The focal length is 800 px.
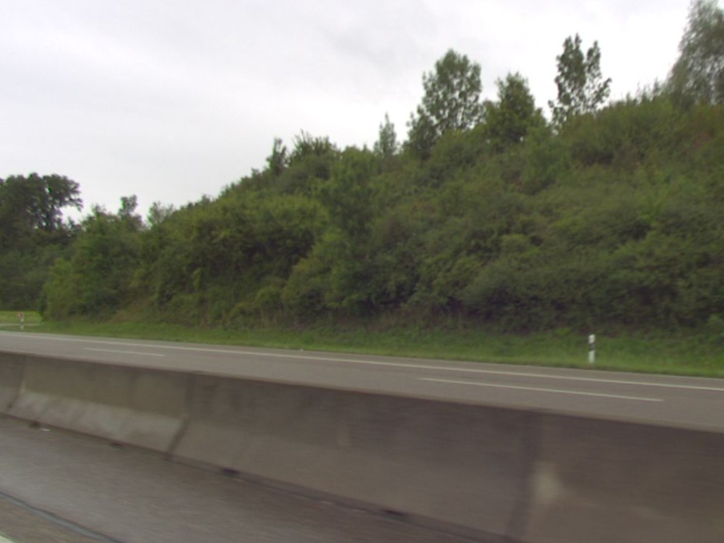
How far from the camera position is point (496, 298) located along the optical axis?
108 ft

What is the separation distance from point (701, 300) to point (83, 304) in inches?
2031

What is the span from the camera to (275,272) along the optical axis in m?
49.0

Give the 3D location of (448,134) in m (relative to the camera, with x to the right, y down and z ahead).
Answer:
(6.22, -9.37, 56.26)

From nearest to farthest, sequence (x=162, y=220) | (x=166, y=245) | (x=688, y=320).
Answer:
(x=688, y=320) → (x=166, y=245) → (x=162, y=220)

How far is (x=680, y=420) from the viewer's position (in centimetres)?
1103

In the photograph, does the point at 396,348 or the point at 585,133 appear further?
the point at 585,133

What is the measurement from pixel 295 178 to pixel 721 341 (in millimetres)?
44582

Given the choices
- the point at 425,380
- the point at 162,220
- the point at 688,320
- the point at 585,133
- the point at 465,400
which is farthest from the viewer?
the point at 162,220

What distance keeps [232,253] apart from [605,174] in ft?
75.5

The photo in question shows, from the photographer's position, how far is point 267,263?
167 feet

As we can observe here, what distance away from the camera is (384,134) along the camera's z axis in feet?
228

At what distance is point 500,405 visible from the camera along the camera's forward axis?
511 inches

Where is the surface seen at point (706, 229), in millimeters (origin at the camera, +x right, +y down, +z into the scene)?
(12901, -1536, 28749)

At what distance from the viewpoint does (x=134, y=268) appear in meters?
65.8

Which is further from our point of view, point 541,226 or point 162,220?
point 162,220

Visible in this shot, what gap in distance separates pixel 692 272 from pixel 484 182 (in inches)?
548

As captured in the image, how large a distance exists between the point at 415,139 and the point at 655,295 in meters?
38.9

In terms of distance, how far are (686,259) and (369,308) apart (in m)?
15.9

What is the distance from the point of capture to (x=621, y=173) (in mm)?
37920

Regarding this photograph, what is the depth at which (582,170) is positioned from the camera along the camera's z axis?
141ft

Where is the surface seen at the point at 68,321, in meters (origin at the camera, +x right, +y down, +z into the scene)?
(-23.69, 3.96, 67.97)
